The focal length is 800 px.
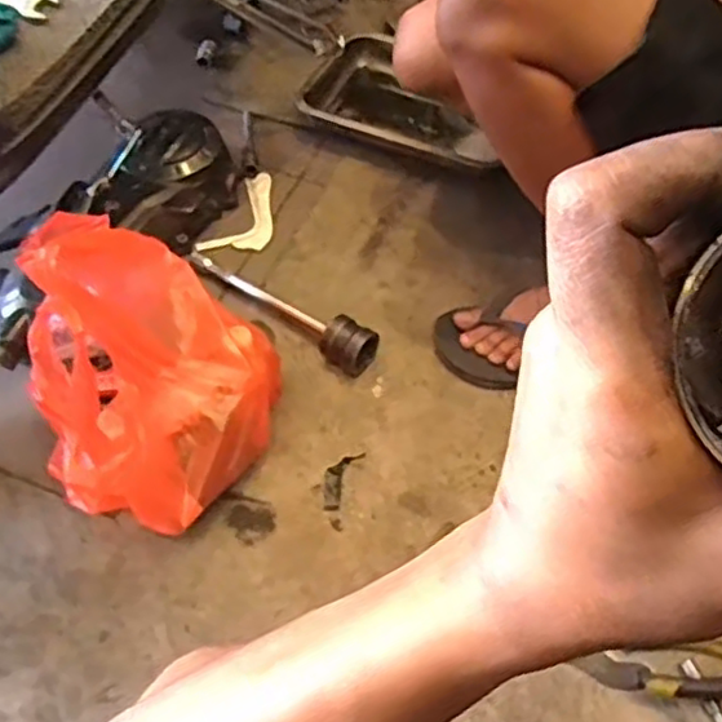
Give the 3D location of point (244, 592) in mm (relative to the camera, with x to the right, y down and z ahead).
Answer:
(-115, 228, 792)

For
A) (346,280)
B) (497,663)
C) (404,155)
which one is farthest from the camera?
(404,155)

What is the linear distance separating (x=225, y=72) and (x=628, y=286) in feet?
3.957

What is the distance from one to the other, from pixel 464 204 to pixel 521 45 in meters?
0.429

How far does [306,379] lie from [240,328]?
118 millimetres

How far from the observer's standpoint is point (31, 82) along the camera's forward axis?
2.571 feet

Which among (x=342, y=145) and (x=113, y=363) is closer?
(x=113, y=363)

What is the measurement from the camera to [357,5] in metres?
1.343

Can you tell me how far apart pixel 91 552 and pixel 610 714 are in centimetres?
51.4

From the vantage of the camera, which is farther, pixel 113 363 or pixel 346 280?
pixel 346 280

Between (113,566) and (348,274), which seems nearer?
(113,566)

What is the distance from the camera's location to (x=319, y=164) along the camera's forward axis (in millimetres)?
1131

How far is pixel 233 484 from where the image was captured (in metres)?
0.814

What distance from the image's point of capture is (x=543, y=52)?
2.174 ft

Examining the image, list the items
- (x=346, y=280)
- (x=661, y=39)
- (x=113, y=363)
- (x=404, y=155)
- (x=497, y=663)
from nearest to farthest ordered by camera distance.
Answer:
(x=497, y=663)
(x=661, y=39)
(x=113, y=363)
(x=346, y=280)
(x=404, y=155)

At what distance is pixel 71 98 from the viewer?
0.861 meters

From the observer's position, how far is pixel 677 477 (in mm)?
160

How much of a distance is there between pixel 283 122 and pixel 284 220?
0.665 feet

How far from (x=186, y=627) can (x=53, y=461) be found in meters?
0.228

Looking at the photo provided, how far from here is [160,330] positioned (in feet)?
2.666

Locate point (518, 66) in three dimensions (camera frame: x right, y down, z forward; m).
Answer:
(0.134, -0.250, 0.671)

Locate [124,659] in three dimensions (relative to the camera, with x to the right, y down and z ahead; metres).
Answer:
(-0.219, 0.277, 0.747)

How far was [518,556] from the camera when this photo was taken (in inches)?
7.73
